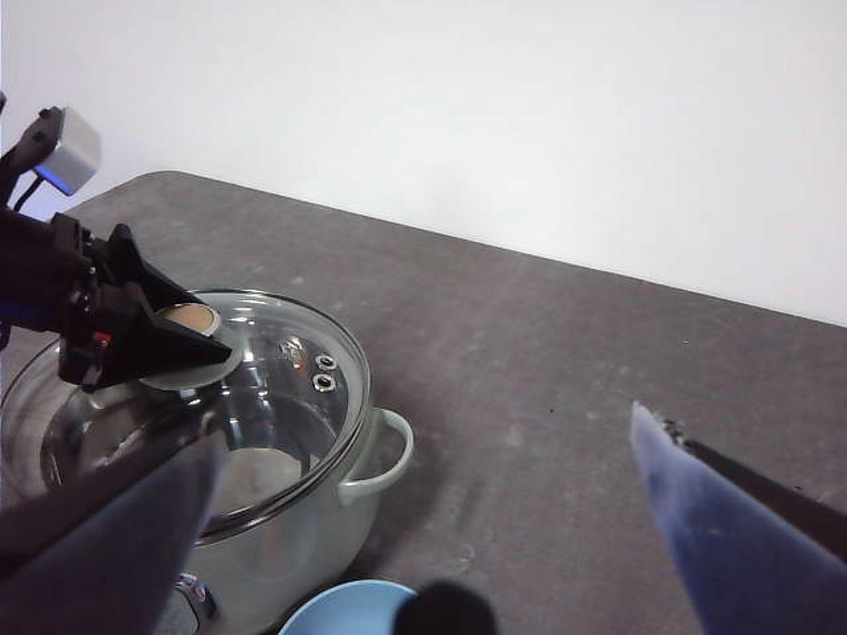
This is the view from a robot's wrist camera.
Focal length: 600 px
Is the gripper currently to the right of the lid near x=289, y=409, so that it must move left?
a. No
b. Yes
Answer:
b.
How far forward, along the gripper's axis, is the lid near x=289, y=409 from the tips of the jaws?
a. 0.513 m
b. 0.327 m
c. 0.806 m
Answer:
b.
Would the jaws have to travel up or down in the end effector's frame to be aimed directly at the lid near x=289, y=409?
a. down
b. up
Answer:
a.
